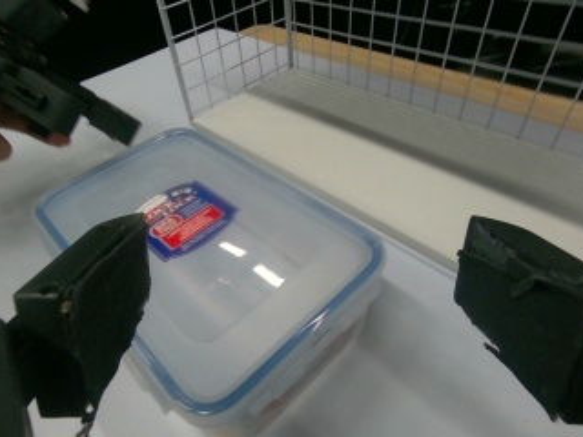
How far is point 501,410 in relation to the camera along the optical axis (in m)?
0.205

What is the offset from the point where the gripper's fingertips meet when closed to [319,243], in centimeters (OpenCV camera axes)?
(1.3, 0.6, 9.0)

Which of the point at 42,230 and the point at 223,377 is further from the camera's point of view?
the point at 42,230

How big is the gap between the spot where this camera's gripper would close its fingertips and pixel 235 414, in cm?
7.9

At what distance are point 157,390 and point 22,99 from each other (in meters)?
0.182

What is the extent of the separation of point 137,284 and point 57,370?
2.5 cm

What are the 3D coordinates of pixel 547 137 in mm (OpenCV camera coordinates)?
(220, -70, 356)

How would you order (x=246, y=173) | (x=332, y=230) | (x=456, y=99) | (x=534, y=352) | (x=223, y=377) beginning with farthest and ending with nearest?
(x=456, y=99) → (x=246, y=173) → (x=332, y=230) → (x=223, y=377) → (x=534, y=352)

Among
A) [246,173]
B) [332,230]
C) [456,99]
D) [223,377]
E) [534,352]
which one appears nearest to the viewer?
[534,352]

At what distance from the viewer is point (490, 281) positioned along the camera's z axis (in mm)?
84

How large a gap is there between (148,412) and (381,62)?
0.463 meters

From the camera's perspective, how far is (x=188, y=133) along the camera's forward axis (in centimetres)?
28.5

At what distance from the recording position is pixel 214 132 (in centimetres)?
38.9

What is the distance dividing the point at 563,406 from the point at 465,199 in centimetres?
24.6

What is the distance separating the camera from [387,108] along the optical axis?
1.313 feet

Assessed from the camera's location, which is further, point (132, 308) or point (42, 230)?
point (42, 230)

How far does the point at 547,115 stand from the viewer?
0.382 m

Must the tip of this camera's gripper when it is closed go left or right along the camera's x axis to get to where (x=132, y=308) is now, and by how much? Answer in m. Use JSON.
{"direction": "left", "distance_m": 0.035}

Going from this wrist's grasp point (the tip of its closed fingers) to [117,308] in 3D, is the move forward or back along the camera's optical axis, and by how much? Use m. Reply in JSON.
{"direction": "back", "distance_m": 0.038}

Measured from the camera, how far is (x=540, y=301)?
7.2cm

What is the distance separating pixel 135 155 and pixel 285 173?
0.125 m

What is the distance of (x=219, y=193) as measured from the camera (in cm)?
23.2

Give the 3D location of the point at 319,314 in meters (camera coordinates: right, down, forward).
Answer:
(0.012, 0.042, 0.176)

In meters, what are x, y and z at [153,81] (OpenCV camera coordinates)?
(-0.185, -0.185, 0.520)

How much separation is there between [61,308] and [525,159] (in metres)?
0.355

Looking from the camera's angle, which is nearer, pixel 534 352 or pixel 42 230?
pixel 534 352

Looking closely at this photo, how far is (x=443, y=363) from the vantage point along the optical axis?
22.4cm
